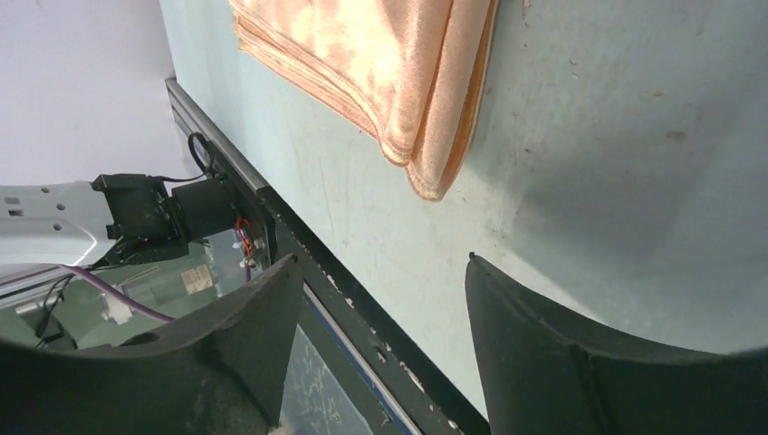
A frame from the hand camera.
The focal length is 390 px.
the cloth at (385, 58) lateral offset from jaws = Right by 0.001 metres
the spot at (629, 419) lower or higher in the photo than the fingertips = Lower
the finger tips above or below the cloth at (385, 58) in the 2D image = Below
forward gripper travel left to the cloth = 0.089 metres
